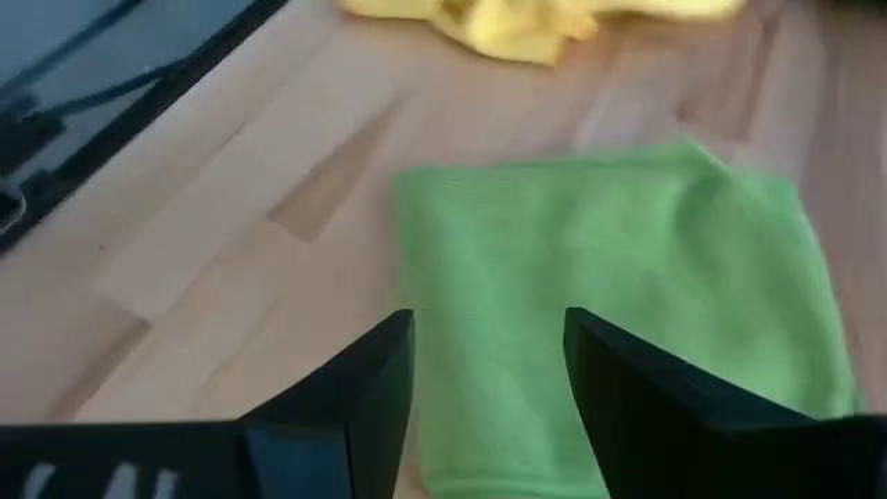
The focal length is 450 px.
gripper advance to level with the green cloth at [654, 237]: 12.1 centimetres
lateral correction for the green cloth at [654, 237]: 9.3 centimetres to the right
